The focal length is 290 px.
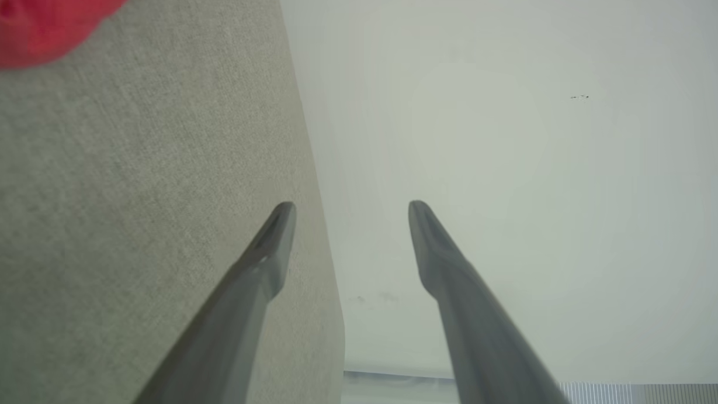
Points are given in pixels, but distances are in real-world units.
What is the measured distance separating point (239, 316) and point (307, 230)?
29.6 cm

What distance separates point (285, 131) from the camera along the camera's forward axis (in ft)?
0.994

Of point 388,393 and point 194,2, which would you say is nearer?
point 194,2

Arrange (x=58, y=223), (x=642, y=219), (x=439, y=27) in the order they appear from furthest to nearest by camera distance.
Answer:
1. (x=642, y=219)
2. (x=439, y=27)
3. (x=58, y=223)

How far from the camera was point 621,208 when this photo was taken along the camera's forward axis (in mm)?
660

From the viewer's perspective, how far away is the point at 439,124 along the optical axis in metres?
0.599

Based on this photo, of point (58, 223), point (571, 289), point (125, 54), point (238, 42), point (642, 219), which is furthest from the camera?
point (571, 289)

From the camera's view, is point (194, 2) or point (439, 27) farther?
point (439, 27)

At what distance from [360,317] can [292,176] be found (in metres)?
0.845

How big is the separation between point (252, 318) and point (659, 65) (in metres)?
0.759

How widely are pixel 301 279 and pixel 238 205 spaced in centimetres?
15.2

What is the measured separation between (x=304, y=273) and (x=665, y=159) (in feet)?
2.579

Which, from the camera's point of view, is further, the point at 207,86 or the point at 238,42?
the point at 238,42

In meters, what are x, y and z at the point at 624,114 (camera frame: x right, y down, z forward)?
(0.532, -0.173, 0.536)

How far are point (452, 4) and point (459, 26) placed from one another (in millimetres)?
39

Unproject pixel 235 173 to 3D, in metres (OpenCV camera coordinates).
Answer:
(-0.091, -0.021, 0.210)

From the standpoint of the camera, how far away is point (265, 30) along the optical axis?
0.858 ft

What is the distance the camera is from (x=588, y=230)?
70.7cm

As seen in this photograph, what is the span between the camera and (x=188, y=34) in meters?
0.164

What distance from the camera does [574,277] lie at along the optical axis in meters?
0.805

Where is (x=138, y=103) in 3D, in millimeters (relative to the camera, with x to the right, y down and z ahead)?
(-107, -48, 134)

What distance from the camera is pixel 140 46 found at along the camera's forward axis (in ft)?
0.438

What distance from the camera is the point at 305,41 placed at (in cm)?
53.1
